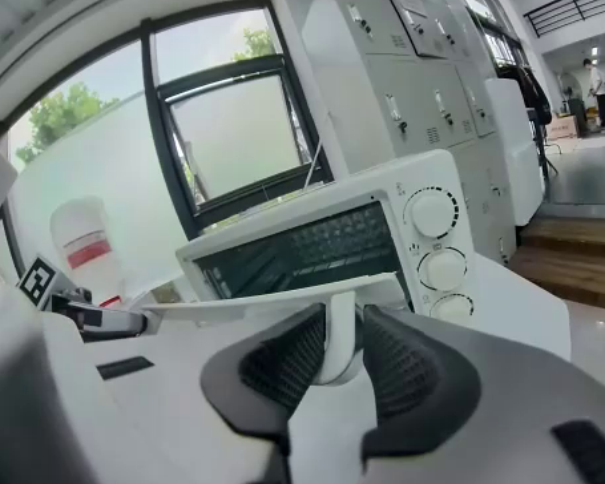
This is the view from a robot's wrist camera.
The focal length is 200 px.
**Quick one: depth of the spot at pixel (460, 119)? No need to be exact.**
Roughly 65 centimetres.

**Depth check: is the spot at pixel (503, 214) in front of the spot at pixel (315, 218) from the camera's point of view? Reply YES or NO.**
NO.

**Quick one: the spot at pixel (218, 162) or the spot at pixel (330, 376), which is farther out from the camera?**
the spot at pixel (218, 162)

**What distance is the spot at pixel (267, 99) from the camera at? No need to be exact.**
Its depth is about 121 centimetres.

